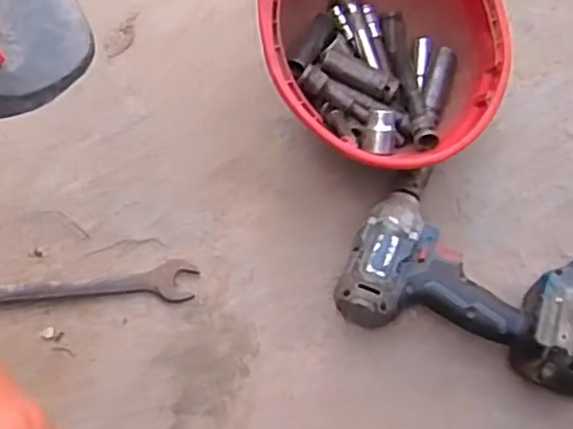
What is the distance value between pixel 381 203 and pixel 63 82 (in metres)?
0.334

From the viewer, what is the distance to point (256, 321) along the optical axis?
611 millimetres

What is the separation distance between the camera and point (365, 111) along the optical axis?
2.089 feet

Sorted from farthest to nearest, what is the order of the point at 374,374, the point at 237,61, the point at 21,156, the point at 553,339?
the point at 237,61, the point at 21,156, the point at 374,374, the point at 553,339

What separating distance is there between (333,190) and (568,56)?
30.8 centimetres

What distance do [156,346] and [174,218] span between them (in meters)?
0.129

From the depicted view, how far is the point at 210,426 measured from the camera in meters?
0.571

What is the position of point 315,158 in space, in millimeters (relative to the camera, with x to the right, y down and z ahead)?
(30, -59, 685)

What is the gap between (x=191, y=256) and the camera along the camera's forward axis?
0.629m

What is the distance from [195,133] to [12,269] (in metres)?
0.229

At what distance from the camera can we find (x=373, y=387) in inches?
23.33

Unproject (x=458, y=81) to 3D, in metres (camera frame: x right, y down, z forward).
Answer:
(0.174, -0.136, 0.665)

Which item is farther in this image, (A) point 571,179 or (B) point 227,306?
(A) point 571,179

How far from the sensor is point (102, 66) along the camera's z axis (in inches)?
27.93

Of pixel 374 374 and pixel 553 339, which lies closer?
pixel 553 339

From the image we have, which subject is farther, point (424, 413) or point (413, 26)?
point (413, 26)

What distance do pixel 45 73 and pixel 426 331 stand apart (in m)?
0.408

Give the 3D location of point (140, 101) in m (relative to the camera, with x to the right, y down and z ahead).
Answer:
(-0.158, -0.123, 0.701)

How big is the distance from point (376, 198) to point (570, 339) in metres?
0.217

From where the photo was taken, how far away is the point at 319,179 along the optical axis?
26.58 inches

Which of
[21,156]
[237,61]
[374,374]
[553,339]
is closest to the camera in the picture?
[553,339]

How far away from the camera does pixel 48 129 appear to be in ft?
2.237

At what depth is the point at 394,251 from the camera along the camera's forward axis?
58.7cm
